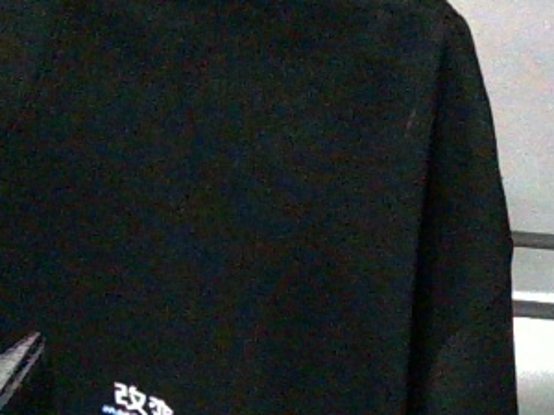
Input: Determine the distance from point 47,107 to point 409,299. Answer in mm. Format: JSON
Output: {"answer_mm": 141}
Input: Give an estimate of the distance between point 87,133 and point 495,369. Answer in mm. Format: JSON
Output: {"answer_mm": 172}
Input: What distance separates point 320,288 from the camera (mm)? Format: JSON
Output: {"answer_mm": 270}
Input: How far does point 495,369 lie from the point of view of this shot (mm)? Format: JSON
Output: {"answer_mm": 277}
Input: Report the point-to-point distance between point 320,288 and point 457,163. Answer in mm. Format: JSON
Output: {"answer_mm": 66}
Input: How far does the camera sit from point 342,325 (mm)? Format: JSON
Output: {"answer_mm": 274}
